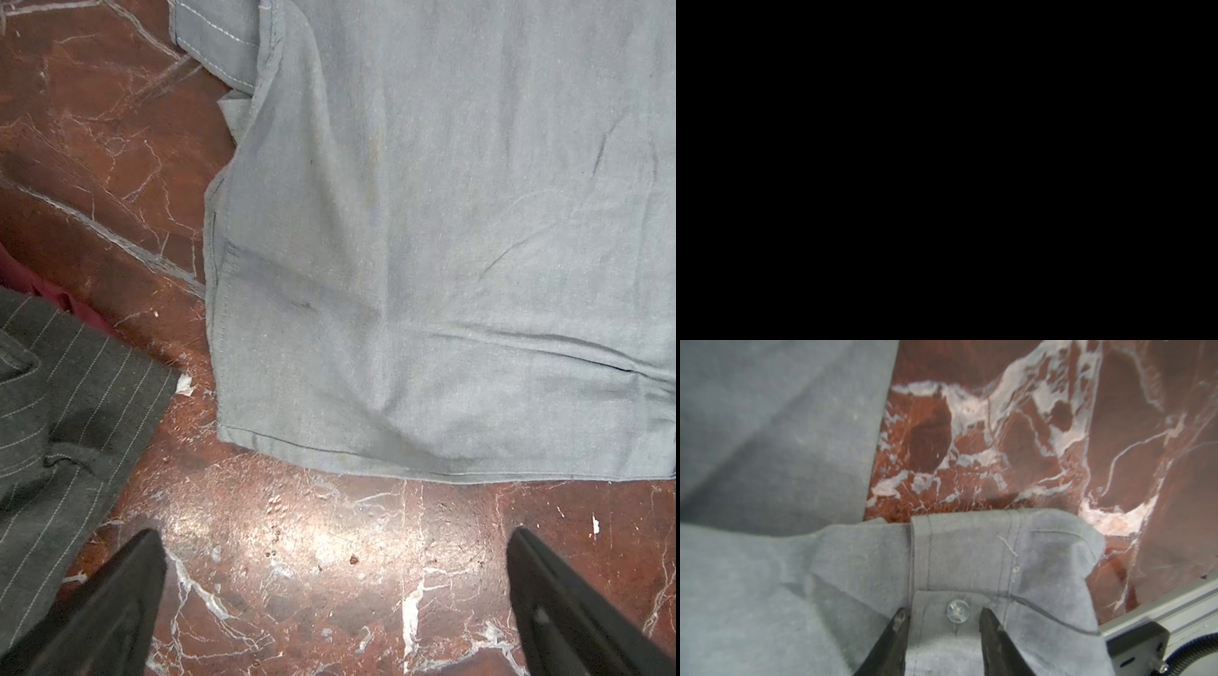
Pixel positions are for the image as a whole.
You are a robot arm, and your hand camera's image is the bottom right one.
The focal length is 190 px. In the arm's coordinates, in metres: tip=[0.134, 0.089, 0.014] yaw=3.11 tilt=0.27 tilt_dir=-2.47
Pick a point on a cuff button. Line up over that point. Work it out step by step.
Cuff button: at (958, 612)
Going straight down, the gripper lands at: (939, 617)
Gap right in the image: about 0.009 m
Gap up in the image: about 0.003 m
Image right, in the arm's axes = (cos(yaw), sin(yaw)) = (cos(3.11), sin(3.11)) = (-1.000, 0.032)
Image up, in the arm's axes = (-sin(yaw), cos(yaw)) = (-0.032, -1.000)
Move = gap right * image right + gap up * image up = 0.009 * (-1.000, 0.032) + 0.003 * (-0.032, -1.000) = (-0.009, -0.003) m
Goal = tip + move = (0.134, 0.089) + (-0.009, -0.003) = (0.125, 0.086) m
Distance to move = sqrt((-0.009)^2 + (-0.003)^2) = 0.009 m
Lined up to begin with (within 0.02 m)? 0.009 < 0.02, so yes
